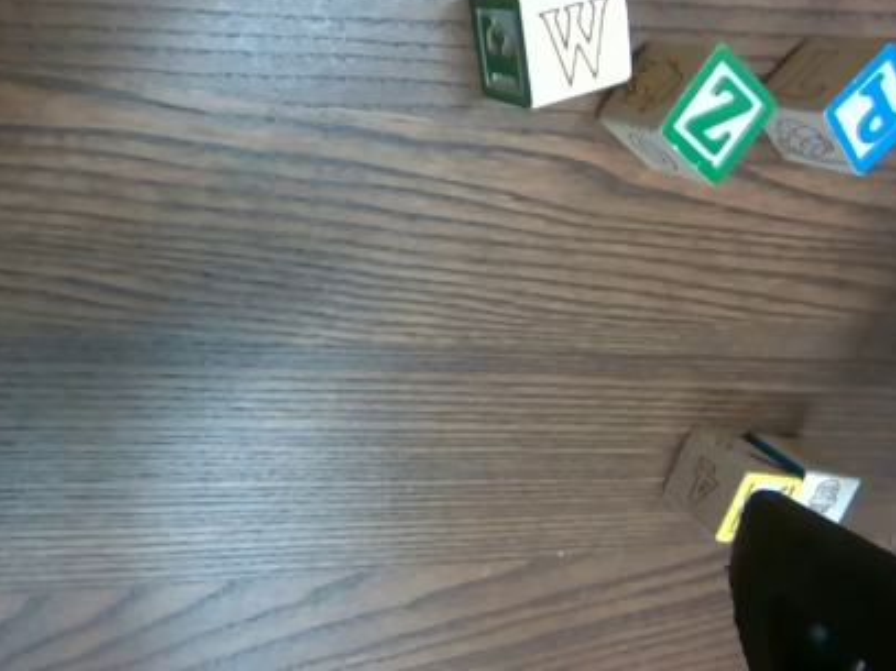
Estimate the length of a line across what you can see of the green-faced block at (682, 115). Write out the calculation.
Physical size ≈ 4.0 cm
Endpoints: (648, 164), (730, 50)
Apparent size = sqrt((730 - 648)^2 + (164 - 50)^2) = 140 px
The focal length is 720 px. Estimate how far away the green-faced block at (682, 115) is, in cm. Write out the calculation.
Depth = focal length * physical size / apparent size = 720 * 4.0 / 140 = 20.6 cm
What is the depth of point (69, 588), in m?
0.23
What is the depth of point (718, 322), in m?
0.27
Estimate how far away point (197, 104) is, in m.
0.19
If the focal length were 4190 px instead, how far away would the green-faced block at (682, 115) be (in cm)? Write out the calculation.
Depth = focal length * physical size / apparent size = 4190 * 4.0 / 140 = 119.7 cm
